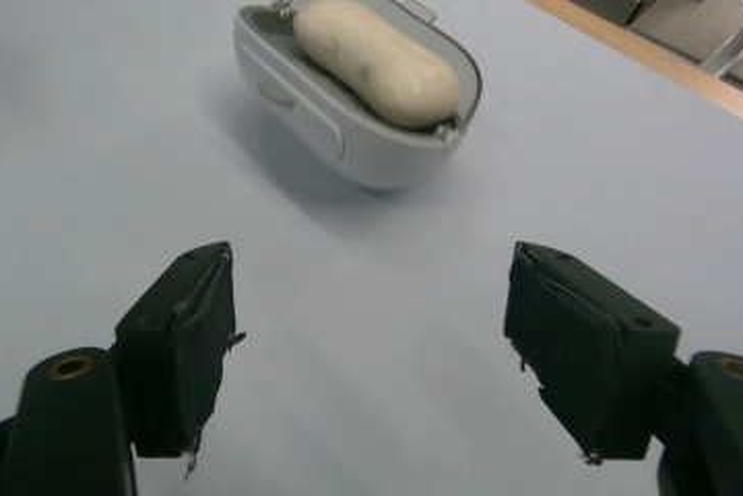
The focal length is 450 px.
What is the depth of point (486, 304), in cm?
20.8
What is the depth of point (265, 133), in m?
0.254
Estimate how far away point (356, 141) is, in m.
0.190
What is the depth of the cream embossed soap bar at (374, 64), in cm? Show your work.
Physical span ≈ 3.3 cm
Opposite edges: (356, 92), (397, 32)
Span in pixels = √((397 − 356)² + (92 − 32)²) = 73 px
Depth = focal length × physical span / span in pixels = 450 × 3.3 / 73 = 20.3 cm
